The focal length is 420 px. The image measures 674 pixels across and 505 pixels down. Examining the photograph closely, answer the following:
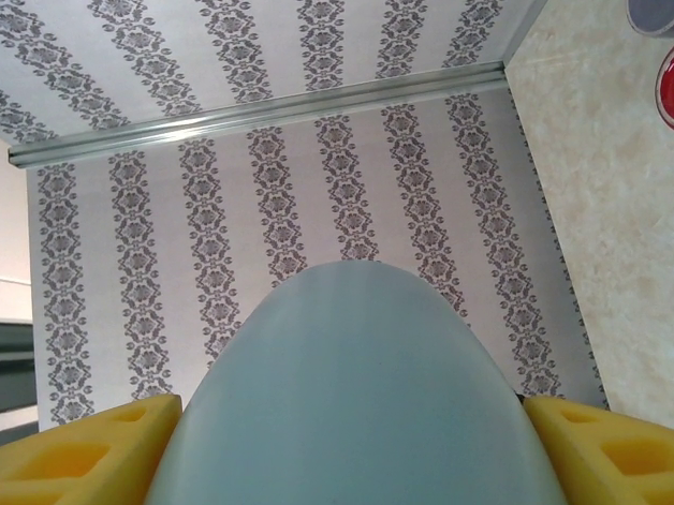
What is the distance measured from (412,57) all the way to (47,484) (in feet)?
2.738

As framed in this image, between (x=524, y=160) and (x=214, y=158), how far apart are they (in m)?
0.608

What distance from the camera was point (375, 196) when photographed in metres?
0.810

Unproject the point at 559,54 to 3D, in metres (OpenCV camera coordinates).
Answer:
(0.334, -0.298, 0.628)

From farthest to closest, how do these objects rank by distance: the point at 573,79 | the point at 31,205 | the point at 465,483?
the point at 31,205 → the point at 573,79 → the point at 465,483

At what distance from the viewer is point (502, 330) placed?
76.0 centimetres

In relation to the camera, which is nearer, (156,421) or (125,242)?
(156,421)

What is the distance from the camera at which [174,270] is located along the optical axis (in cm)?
77.3

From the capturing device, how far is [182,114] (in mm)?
802

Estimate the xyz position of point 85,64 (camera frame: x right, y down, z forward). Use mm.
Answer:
(-380, -284, 636)

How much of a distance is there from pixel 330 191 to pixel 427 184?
0.189 metres

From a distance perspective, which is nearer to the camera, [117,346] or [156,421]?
[156,421]

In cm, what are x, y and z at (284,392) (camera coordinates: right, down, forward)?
(-0.9, 2.4, 7.3)

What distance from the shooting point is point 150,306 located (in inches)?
29.90

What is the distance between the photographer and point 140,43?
2.031 feet

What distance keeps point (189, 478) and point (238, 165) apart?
796 millimetres

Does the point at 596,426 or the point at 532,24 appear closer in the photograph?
the point at 596,426

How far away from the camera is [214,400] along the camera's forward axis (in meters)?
0.078

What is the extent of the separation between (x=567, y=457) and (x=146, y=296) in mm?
791

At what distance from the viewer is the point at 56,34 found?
1.893 ft

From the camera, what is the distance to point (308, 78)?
77.7cm

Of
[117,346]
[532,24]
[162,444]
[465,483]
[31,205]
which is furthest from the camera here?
[31,205]

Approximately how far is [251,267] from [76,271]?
32.0cm
